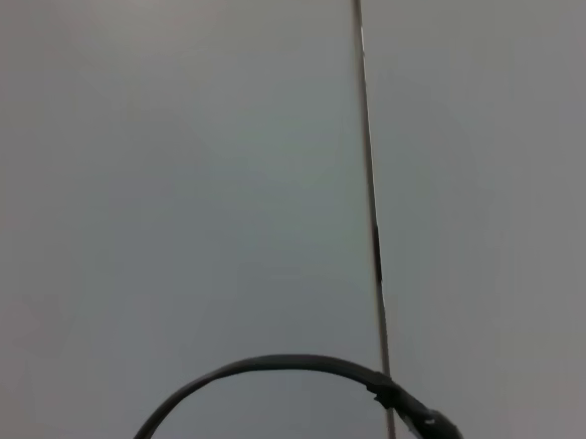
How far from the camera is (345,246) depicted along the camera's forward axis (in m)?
0.454

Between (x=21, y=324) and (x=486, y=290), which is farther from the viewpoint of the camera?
(x=21, y=324)

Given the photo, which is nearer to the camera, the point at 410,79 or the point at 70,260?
the point at 410,79

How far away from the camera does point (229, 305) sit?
48.1 cm

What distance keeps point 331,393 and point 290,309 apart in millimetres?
68

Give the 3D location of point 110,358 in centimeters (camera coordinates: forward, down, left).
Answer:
(51.2, 11.5, 15.1)

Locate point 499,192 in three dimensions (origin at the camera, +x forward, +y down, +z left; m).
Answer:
(0.420, -0.019, -0.143)

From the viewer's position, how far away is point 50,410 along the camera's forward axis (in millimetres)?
528

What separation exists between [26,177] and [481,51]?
388 mm

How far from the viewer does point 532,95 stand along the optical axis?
1.360 feet

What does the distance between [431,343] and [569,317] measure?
9.3cm

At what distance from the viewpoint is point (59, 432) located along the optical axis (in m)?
0.525

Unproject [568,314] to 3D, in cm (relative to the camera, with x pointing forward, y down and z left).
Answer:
(40.5, 6.4, -18.4)

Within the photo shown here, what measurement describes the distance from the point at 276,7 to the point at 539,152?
223mm

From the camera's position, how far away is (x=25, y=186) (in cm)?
53.7

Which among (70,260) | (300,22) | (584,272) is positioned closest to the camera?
(584,272)

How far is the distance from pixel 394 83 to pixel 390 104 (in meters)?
0.015

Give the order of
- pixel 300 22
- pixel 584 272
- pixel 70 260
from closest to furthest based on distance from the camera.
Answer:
pixel 584 272 → pixel 300 22 → pixel 70 260

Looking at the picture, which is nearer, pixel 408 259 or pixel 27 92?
pixel 408 259

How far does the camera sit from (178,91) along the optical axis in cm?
49.6

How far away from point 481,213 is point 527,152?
0.051 meters

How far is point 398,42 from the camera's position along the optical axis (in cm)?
44.3

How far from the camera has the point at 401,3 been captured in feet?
1.453
